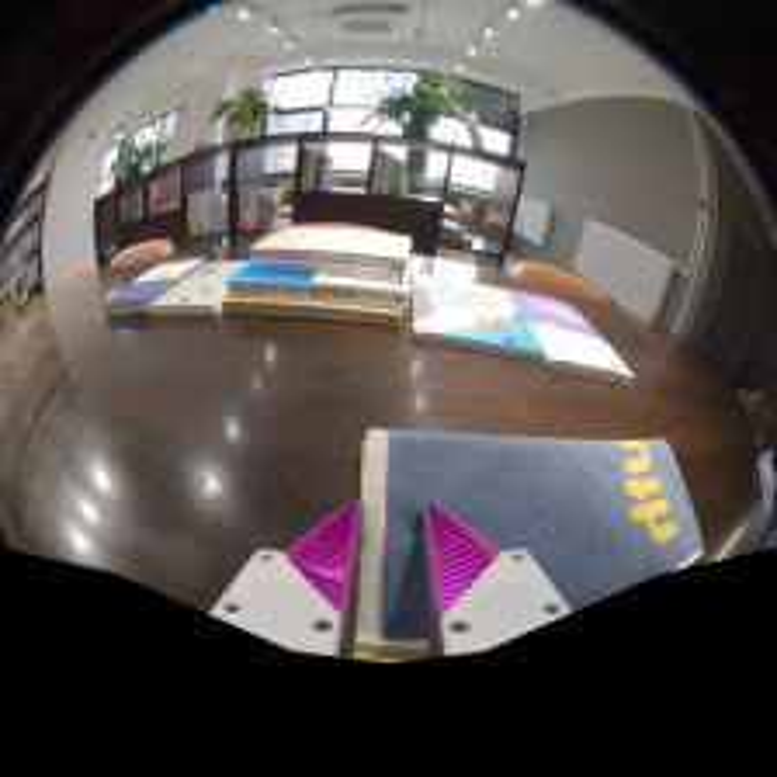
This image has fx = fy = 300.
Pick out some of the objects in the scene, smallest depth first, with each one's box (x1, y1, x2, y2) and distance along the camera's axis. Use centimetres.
thick book: [357, 430, 704, 652]; 18.7 cm
thick book: [229, 260, 409, 309]; 37.0 cm
thick book: [222, 298, 402, 326]; 38.5 cm
thick book: [253, 225, 413, 271]; 39.2 cm
thick book: [510, 291, 635, 385]; 40.4 cm
thick book: [149, 260, 246, 316]; 42.8 cm
thick book: [413, 274, 545, 361]; 43.1 cm
brown chair: [510, 260, 610, 305]; 76.5 cm
dark wooden bookshelf: [94, 132, 524, 267]; 138.3 cm
white radiator: [513, 198, 552, 246]; 390.0 cm

